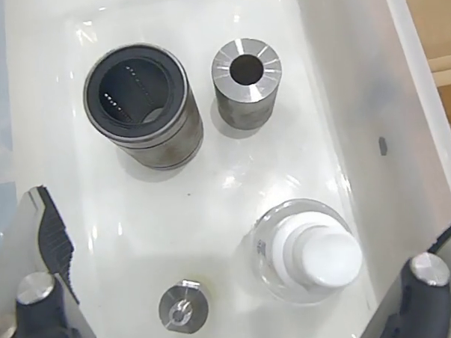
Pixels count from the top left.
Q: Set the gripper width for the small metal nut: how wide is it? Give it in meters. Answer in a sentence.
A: The small metal nut is roughly 0.024 m across.
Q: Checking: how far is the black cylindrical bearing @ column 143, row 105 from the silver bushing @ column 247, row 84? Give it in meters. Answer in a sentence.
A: The silver bushing lies at a distance from the black cylindrical bearing of about 0.067 m.
